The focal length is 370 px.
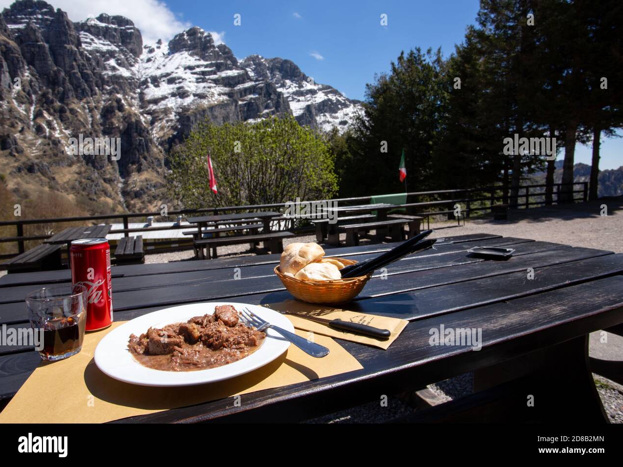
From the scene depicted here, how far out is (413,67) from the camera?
950 inches

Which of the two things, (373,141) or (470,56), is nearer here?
(470,56)

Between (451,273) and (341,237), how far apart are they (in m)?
9.38

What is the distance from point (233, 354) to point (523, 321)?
3.11 feet

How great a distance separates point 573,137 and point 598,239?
10.1 metres

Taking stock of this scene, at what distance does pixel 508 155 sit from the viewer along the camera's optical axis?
18617mm

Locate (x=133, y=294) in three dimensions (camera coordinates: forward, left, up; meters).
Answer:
(1.63, 0.79, -0.27)

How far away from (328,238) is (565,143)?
14819 millimetres

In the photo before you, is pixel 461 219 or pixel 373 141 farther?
pixel 373 141

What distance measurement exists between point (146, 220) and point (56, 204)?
28.0 metres

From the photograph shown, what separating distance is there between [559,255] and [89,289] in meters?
2.45

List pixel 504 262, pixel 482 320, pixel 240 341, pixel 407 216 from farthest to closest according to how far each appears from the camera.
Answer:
1. pixel 407 216
2. pixel 504 262
3. pixel 482 320
4. pixel 240 341

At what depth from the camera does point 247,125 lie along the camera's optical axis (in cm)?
1501

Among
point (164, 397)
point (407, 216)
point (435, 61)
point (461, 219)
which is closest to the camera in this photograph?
point (164, 397)

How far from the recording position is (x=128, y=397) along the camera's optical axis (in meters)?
0.79

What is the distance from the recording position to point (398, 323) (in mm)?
1190

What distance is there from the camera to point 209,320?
1080 mm

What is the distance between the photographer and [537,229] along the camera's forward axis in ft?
33.8

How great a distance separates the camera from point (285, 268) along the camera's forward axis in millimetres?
1441

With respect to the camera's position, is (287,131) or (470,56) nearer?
(287,131)

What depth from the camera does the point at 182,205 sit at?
18276mm

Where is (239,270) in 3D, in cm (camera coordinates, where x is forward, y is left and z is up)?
(208, 41, -21)

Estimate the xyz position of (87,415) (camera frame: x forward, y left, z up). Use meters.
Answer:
(0.72, 0.44, -0.36)
